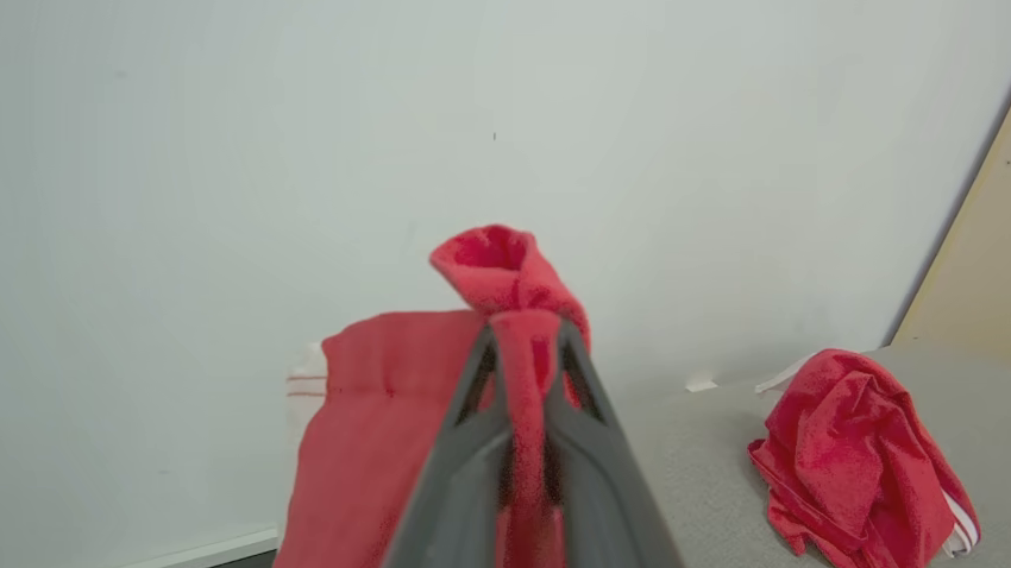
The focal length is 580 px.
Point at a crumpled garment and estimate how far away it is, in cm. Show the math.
Location: (858, 479)
Edges: (822, 554), (917, 415)
Apparent size = √((917 − 822)² + (554 − 415)²) = 168 px
Actual size ≈ 14.8 cm
Depth = focal length × actual size ÷ apparent size = 580 × 14.8 ÷ 168 = 51.1 cm
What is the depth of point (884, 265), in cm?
135.7
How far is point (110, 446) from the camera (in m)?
0.57
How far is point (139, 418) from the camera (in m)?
0.57
